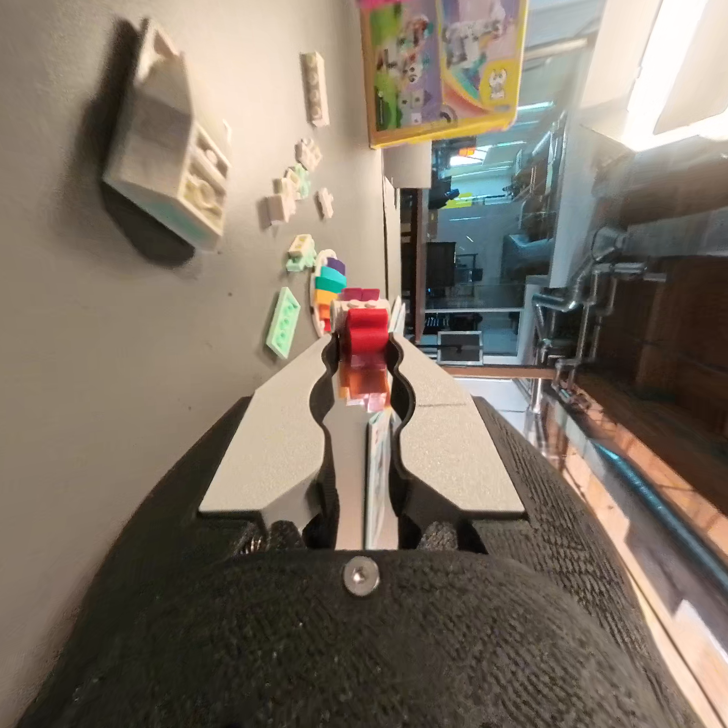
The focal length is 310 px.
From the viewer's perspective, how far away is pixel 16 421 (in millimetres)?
59

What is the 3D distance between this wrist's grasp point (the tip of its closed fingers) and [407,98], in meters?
0.289

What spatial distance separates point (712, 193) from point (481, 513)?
4.404 meters

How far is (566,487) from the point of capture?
0.068 meters

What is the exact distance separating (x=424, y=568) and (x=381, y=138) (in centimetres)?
37.9

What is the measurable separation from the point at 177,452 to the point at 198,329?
4.0cm

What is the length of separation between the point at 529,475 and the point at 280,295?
5.01 inches

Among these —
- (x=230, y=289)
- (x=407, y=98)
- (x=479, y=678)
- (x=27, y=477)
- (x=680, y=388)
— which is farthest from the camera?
(x=680, y=388)

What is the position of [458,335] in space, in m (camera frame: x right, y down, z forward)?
(0.667, -0.199, 2.155)

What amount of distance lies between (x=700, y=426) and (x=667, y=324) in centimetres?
111.2

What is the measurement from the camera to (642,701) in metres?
0.039

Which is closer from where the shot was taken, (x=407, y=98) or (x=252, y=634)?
(x=252, y=634)

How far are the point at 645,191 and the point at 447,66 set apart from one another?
491.1 cm

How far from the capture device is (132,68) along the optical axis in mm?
79

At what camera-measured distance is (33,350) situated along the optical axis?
0.201ft

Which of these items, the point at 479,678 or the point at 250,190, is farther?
the point at 250,190

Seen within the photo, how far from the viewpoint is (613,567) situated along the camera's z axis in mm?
55

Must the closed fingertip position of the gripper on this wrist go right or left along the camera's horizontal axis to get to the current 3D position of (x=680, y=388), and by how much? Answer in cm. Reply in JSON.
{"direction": "right", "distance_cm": 347.3}

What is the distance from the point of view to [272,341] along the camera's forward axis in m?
0.139

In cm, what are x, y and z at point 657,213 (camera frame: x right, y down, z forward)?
(326.6, -167.2, 339.7)

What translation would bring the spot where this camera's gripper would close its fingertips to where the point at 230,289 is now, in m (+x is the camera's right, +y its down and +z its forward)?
(-0.051, -0.015, -0.035)

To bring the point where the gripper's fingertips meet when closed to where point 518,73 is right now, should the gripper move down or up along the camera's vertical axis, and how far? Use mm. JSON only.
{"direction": "up", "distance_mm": 248}

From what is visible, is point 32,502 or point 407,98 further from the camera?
point 407,98

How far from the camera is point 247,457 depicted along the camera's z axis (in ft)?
0.247

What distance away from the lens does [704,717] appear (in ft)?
8.045

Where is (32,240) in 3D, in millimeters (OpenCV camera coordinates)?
(-66, -25, 61)

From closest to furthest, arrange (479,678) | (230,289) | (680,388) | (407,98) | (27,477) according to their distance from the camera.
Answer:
1. (479,678)
2. (27,477)
3. (230,289)
4. (407,98)
5. (680,388)
